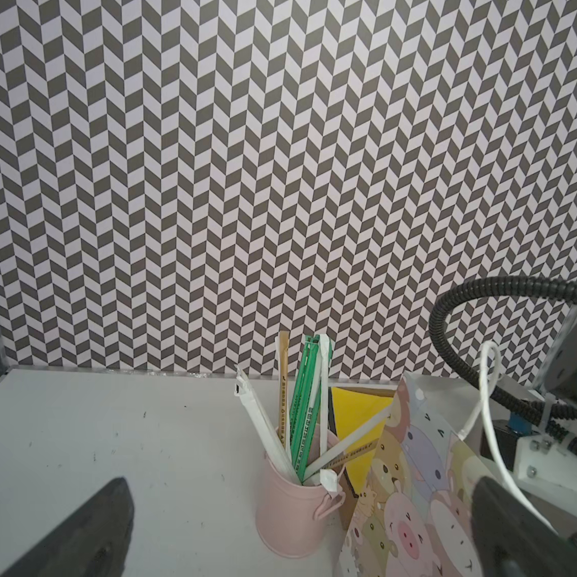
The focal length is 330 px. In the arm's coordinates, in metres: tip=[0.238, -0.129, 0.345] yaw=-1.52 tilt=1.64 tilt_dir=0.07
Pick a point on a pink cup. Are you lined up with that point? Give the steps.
Pink cup: at (293, 508)
Going straight down, the gripper lands: below the image
Offset right in the image ≈ 0.046 m
Offset up in the image ≈ 0.198 m
Image right, in the arm's axes = (cos(yaw), sin(yaw)) = (cos(-1.52), sin(-1.52)) = (0.051, -0.999)
Image up, in the arm's axes = (-sin(yaw), cos(yaw)) = (0.999, 0.051)
Move = offset right × image right + offset up × image up = 0.046 × (0.051, -0.999) + 0.198 × (0.999, 0.051) = (0.200, -0.036) m
Target = tip + move = (0.238, -0.129) + (0.200, -0.036) = (0.438, -0.165) m
Length of the move = √(0.200² + (-0.036)²) = 0.203 m
Lined up (within 0.02 m)? 0.203 ≥ 0.02, so no
